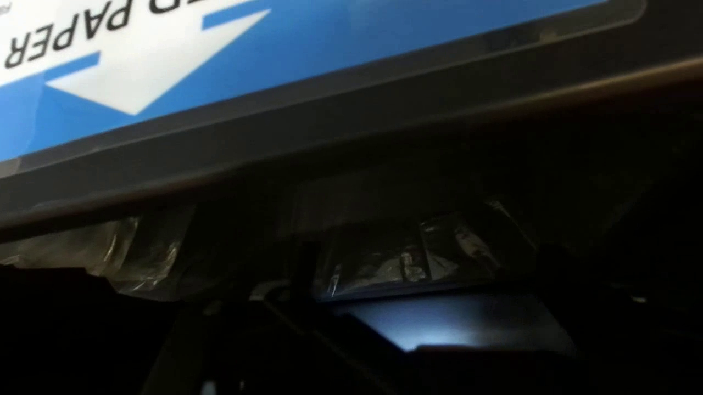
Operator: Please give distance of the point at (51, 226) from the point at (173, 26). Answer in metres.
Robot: 0.087 meters
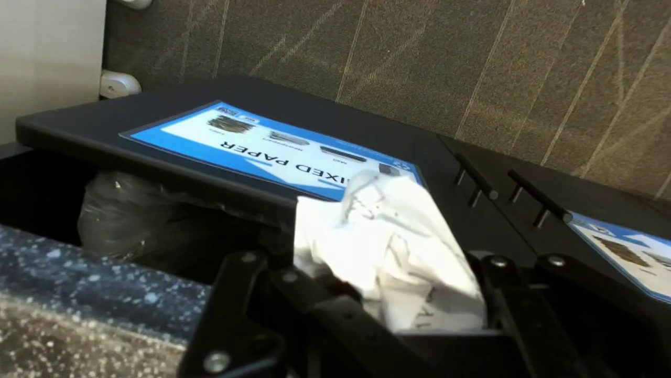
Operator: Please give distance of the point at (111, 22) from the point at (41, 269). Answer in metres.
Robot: 0.982 meters
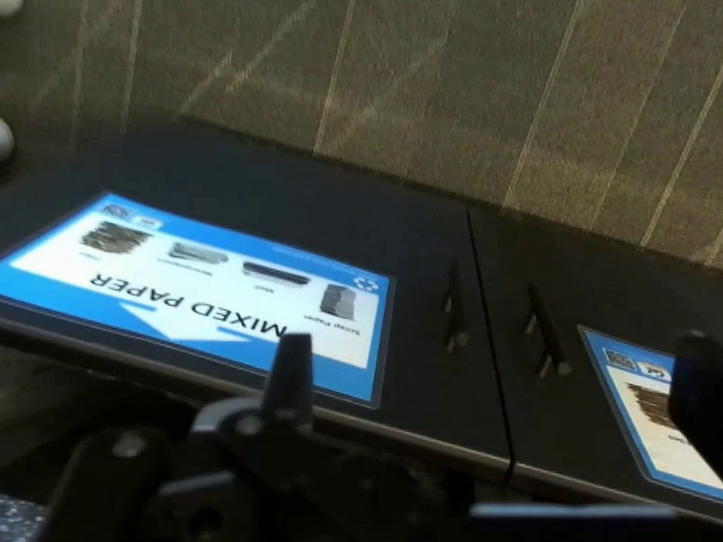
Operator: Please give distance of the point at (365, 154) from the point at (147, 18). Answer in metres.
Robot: 0.379 meters
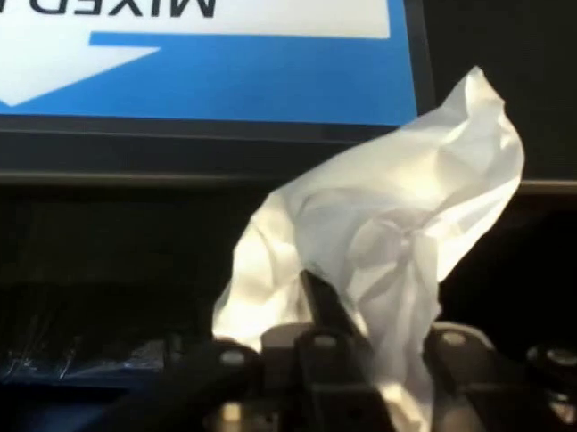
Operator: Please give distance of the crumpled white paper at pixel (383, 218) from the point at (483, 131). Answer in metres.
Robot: 0.031 meters
